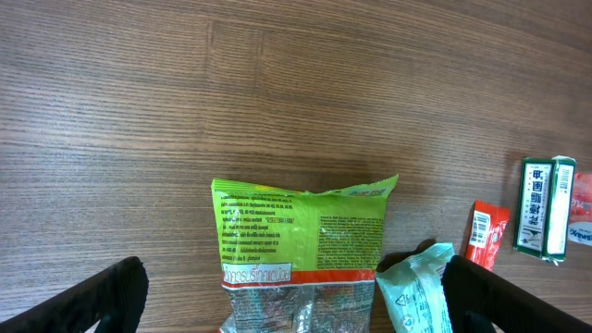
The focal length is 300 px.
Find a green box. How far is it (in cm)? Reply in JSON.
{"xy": [548, 174], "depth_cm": 28.1}
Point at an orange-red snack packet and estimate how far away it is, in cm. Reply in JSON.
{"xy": [490, 215], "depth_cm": 28.4}
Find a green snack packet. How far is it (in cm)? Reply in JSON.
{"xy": [301, 237], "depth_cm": 20.7}
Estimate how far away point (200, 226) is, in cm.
21.6
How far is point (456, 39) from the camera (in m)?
0.27
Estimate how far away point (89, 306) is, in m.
0.07
